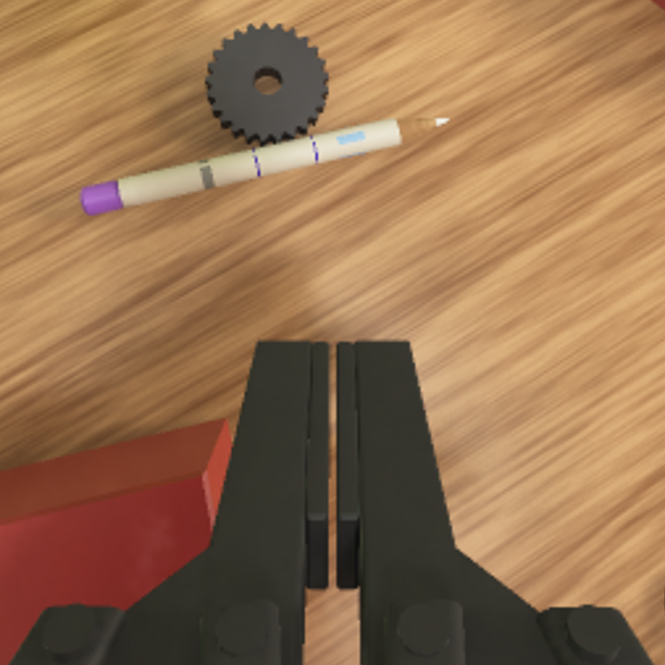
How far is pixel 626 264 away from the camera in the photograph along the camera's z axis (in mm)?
223

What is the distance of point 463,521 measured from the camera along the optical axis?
219 millimetres

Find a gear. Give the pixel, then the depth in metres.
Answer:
(279, 64), 0.206 metres

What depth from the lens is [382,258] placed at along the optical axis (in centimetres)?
21.7

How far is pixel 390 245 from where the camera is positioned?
0.712 feet

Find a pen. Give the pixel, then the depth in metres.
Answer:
(251,164), 0.205 metres

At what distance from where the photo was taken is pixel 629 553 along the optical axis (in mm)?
223

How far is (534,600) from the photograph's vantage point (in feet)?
0.725

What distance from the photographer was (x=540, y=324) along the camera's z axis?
22.1 centimetres

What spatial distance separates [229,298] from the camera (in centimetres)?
21.3
